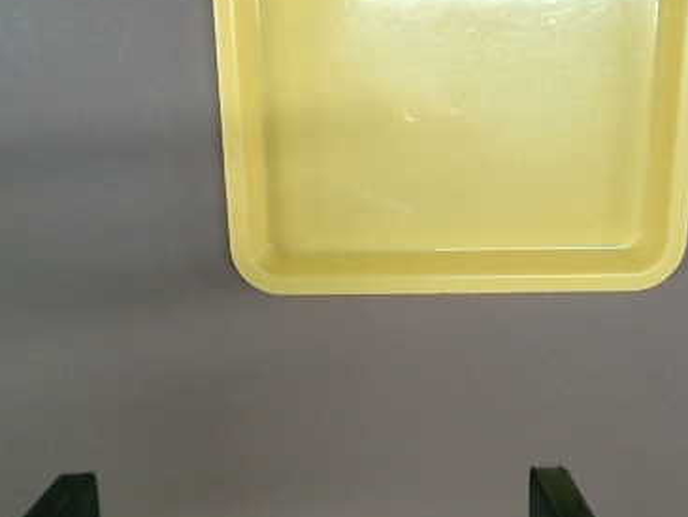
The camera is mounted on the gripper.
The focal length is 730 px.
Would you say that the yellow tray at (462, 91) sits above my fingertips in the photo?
Yes.

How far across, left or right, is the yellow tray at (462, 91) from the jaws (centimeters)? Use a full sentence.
The TCP must translate sideways to align with the yellow tray at (462, 91), by 8.6 cm to the right.

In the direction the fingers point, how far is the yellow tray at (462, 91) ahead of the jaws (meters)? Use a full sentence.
The yellow tray at (462, 91) lies ahead of the gripper tips, along the gripper axis, by 0.381 m.

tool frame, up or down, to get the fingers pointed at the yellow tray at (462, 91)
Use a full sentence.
For pointing at the yellow tray at (462, 91), the required vertical shift in gripper coordinates is up.

